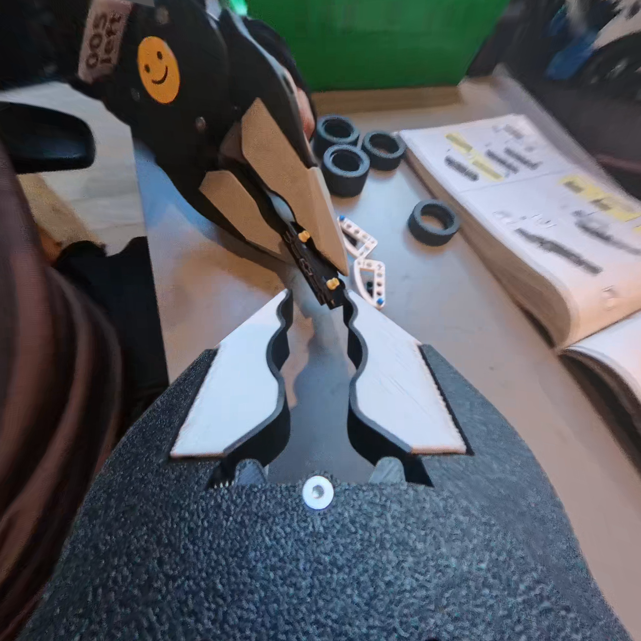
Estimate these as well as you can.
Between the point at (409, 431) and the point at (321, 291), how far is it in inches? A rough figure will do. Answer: approx. 4 inches
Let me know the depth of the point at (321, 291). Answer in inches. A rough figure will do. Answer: approx. 6 inches
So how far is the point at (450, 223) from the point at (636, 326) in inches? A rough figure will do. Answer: approx. 6 inches
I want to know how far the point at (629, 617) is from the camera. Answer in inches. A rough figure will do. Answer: approx. 6 inches
